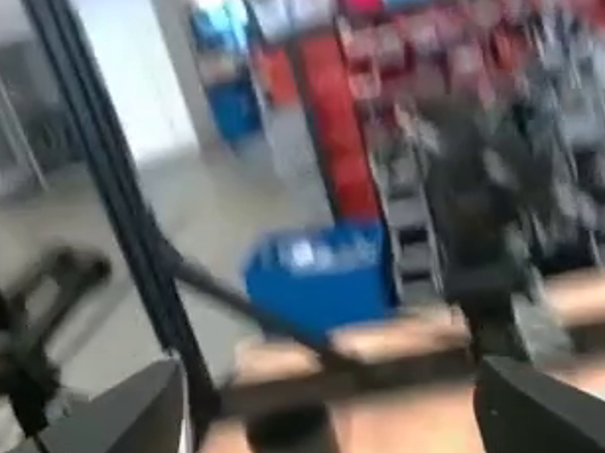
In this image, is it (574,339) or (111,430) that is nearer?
(111,430)

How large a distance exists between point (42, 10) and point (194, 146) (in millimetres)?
4879

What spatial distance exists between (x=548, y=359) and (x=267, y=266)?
5.905ft

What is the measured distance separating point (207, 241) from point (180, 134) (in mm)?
1558

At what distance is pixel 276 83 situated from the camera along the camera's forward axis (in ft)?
9.029

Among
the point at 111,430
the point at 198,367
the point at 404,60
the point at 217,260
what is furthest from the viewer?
the point at 217,260

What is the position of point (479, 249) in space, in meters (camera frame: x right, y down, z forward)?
(0.183, 0.025, 0.676)

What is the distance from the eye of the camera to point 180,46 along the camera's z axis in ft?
16.637

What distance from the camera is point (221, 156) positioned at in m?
5.366

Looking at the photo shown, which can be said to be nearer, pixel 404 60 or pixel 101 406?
pixel 101 406

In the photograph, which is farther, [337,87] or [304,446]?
[337,87]

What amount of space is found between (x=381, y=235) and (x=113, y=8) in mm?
3737

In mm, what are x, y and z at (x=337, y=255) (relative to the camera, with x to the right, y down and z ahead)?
(129, 110, 2415)

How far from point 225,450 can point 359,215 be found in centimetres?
208.2

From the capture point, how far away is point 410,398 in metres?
0.733

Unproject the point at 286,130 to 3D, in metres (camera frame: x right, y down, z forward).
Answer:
(-0.074, -0.411, 2.820)

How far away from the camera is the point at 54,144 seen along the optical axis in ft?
17.233

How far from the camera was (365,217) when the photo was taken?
275.9 centimetres

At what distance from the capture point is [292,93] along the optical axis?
2.733 m

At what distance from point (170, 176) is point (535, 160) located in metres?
5.015

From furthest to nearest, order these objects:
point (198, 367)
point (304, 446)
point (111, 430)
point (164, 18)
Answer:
point (164, 18) > point (198, 367) > point (304, 446) > point (111, 430)

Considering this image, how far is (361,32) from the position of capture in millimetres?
2350

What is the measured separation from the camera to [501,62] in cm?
218.2
